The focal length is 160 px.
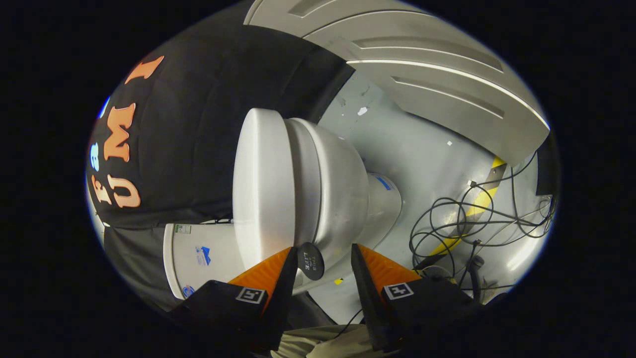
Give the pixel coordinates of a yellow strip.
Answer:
[480, 201]

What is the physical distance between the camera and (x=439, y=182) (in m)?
0.30

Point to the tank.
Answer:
[198, 253]

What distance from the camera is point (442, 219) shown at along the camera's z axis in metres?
0.28

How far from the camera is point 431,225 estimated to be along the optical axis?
0.970 feet

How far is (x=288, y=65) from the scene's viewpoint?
0.47m

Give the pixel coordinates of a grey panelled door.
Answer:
[437, 74]

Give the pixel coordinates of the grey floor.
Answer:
[412, 144]

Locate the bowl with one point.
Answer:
[338,188]

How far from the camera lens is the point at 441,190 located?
292 mm

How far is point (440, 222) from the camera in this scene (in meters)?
0.28
